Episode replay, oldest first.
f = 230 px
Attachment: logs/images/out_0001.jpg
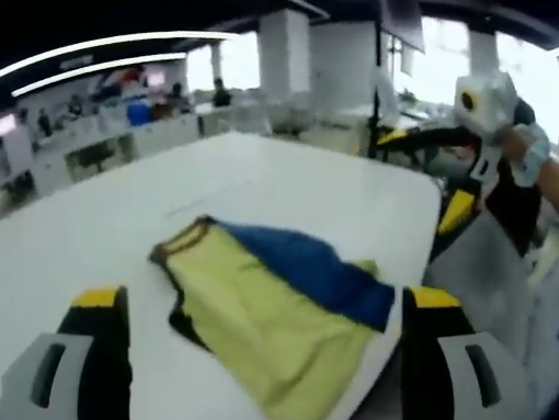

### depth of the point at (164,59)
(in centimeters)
457 centimetres

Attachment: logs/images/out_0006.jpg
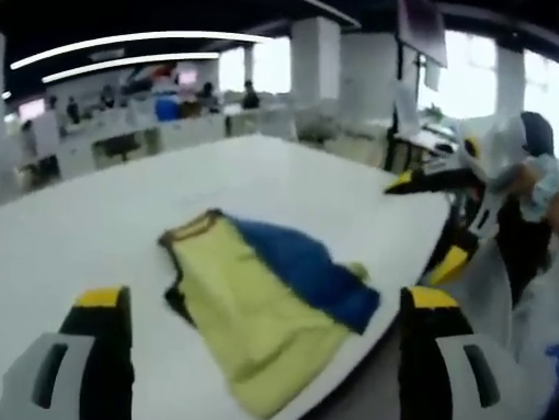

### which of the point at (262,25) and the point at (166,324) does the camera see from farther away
The point at (262,25)

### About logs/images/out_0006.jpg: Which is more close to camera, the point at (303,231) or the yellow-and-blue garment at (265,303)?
The yellow-and-blue garment at (265,303)

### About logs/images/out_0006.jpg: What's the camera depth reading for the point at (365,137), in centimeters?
447 centimetres

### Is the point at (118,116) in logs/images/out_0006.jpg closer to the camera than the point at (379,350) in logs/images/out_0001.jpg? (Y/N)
N

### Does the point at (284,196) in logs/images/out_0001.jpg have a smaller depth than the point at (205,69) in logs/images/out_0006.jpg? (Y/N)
Y

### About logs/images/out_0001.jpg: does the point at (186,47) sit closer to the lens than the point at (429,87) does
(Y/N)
N

